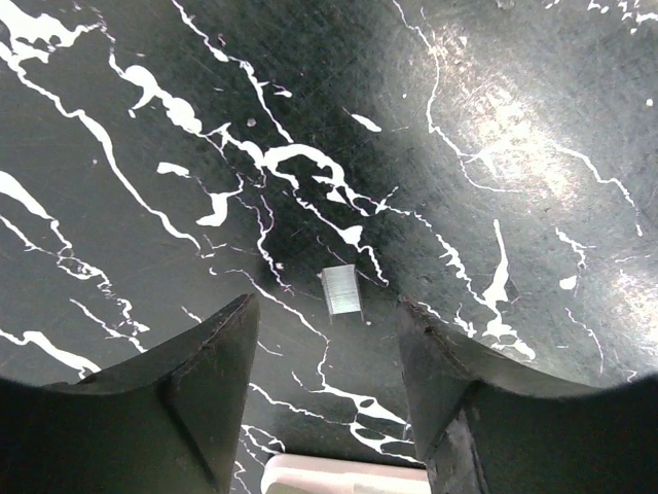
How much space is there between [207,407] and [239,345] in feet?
0.099

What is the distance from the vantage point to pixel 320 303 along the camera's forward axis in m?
0.160

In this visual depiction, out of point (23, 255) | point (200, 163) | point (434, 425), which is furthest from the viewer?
point (23, 255)

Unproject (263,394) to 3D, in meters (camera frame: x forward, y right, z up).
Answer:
(0.183, -0.031, -0.066)

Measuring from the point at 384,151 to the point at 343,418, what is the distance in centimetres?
12.3

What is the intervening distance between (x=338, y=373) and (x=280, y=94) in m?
0.115

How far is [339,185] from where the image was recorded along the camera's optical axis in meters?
0.139

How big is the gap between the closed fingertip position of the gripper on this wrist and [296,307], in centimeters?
1.8

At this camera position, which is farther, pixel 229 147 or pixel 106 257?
pixel 106 257

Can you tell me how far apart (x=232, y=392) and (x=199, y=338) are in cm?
2.3

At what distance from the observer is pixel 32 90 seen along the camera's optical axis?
133mm

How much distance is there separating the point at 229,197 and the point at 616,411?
5.02 inches

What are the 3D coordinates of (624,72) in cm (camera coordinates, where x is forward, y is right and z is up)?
(11.8, 8.8, 5.3)

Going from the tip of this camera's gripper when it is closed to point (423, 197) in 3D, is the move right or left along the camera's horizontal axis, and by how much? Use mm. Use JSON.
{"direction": "right", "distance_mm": 34}

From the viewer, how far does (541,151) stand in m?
0.129

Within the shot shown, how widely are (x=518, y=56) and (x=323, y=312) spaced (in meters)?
0.111

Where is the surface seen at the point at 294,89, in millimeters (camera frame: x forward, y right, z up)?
(127, -11, 51)

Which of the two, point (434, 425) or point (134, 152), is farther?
point (134, 152)

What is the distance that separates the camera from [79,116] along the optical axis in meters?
0.135

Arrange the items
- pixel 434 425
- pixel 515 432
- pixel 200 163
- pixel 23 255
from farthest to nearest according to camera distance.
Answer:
pixel 23 255, pixel 200 163, pixel 434 425, pixel 515 432

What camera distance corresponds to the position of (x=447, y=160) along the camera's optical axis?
0.133 m

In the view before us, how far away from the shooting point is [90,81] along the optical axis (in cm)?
13.0

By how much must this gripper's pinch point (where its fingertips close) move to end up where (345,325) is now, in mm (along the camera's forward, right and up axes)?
(15, 8, -11)

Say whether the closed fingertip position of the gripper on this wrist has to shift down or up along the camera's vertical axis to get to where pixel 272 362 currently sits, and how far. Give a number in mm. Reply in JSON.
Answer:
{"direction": "down", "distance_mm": 30}

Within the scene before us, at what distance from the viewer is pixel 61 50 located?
127 mm

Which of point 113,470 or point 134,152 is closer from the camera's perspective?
point 113,470

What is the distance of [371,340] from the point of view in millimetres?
166
